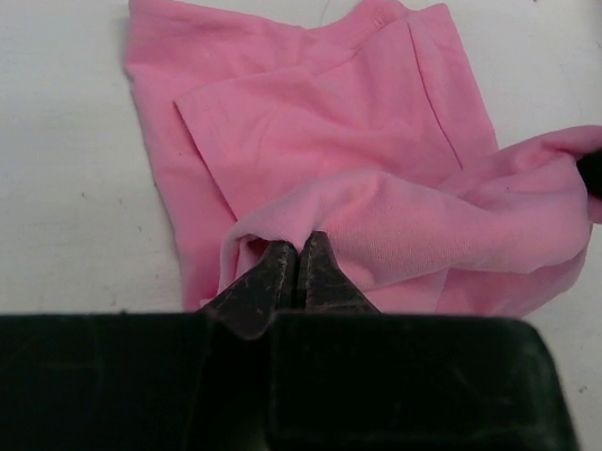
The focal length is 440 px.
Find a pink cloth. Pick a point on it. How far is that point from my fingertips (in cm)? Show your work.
Where the fingertips would meet: pixel (304, 241), depth ≈ 14.9 cm
Pink cloth: pixel (347, 128), depth ≈ 29.3 cm
Ahead = object depth - fingertip depth = 29.3 - 14.9 = 14.4 cm
Right of the fingertips ≈ 2.3 cm
Down from the fingertips ≈ -5.9 cm
Total distance = √(ahead² + right² + down²) = √(14.4² + 2.3² + (-5.9)²) = 15.7 cm
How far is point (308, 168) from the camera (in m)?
0.274
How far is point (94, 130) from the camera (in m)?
0.249
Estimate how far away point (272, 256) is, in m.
0.118
